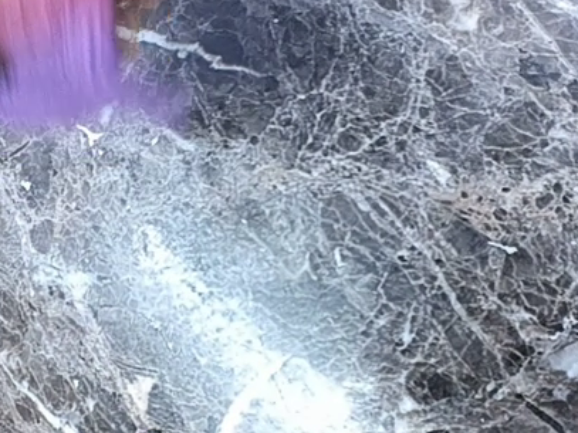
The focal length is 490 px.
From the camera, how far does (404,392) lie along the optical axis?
0.14m

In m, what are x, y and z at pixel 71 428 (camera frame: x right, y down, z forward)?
(-0.096, 0.091, 0.185)

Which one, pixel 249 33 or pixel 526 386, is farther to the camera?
pixel 249 33

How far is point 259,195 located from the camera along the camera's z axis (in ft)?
0.53

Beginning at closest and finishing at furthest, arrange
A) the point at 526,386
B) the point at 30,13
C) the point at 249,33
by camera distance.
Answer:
the point at 30,13 < the point at 526,386 < the point at 249,33

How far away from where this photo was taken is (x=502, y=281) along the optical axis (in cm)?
13.1

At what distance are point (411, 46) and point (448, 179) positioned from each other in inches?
1.79

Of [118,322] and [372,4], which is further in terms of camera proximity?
[118,322]

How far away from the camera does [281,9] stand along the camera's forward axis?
0.17 meters

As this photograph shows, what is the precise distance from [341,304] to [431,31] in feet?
0.30

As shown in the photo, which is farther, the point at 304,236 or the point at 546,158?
the point at 304,236

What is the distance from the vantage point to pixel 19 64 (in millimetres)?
102

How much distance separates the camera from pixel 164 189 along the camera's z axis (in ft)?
0.58

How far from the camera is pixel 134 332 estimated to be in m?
0.18

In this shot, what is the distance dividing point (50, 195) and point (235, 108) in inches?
3.82

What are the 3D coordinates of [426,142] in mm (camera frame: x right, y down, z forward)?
(42, -23, 143)

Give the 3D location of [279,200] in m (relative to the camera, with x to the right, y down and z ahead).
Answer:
(-0.003, -0.005, 0.159)

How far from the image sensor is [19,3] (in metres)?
0.09

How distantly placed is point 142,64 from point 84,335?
114 millimetres

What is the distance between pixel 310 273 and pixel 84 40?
0.10 metres

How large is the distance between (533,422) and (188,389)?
4.61 inches

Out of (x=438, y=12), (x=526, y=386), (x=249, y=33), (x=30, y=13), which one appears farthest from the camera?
(x=249, y=33)

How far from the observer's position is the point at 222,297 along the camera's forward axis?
163 mm
